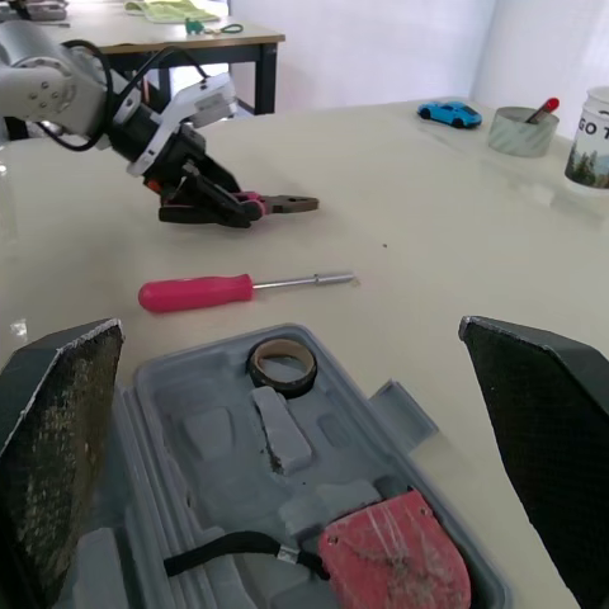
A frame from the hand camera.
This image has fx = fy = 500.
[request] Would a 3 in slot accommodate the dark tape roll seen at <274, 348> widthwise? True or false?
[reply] true
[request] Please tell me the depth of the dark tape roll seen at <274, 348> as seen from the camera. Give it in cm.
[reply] 32.4 cm
